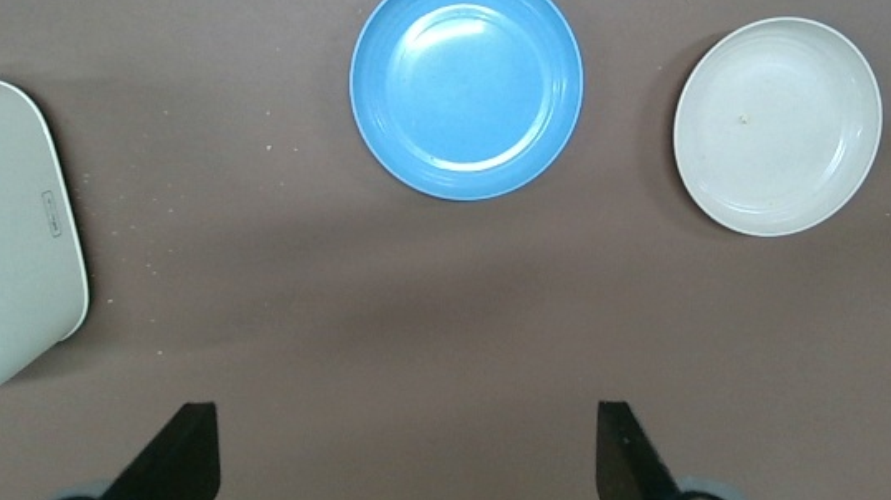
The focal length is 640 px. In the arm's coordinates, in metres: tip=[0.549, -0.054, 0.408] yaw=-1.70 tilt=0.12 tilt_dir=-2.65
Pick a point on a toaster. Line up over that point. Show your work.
Toaster: pixel (2, 285)
Going straight down, the gripper lands at: (406, 159)
Offset right in the image ≈ -0.279 m
Offset up in the image ≈ -0.058 m
Image right, in the arm's axes = (cos(yaw), sin(yaw)) = (cos(-1.70), sin(-1.70)) = (-0.129, -0.992)
Image up, in the arm's axes = (-sin(yaw), cos(yaw)) = (0.992, -0.129)
Move = offset right · image right + offset up · image up = -0.279 · (-0.129, -0.992) + (-0.058) · (0.992, -0.129) = (-0.022, 0.284) m
New position = tip + move = (0.549, -0.054) + (-0.022, 0.284) = (0.527, 0.230) m
Distance to move = √((-0.022)² + 0.284²) = 0.285 m
Lined up before the move (within 0.02 m)? 0.285 ≥ 0.02, so no
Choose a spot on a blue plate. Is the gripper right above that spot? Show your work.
Blue plate: pixel (466, 70)
Going straight down, the gripper lands at: (406, 159)
Offset right in the image ≈ 0.055 m
Offset up in the image ≈ 0.076 m
Image right, in the arm's axes = (cos(yaw), sin(yaw)) = (cos(-1.70), sin(-1.70)) = (-0.129, -0.992)
Image up, in the arm's axes = (-sin(yaw), cos(yaw)) = (0.992, -0.129)
Move = offset right · image right + offset up · image up = 0.055 · (-0.129, -0.992) + 0.076 · (0.992, -0.129) = (0.068, -0.064) m
New position = tip + move = (0.549, -0.054) + (0.068, -0.064) = (0.617, -0.118) m
Distance to move = √(0.068² + (-0.064)²) = 0.093 m
Lined up (within 0.02 m)? 0.093 ≥ 0.02, so no
